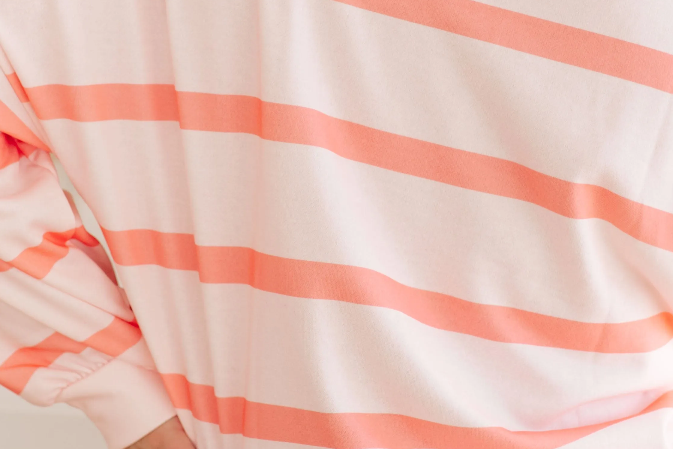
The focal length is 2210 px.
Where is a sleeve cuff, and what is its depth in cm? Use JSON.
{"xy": [123, 401], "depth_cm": 145.5}
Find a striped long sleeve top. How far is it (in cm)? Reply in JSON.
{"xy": [355, 247], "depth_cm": 132.8}
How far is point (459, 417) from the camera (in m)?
1.325
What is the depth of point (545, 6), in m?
1.313
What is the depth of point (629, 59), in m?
1.315
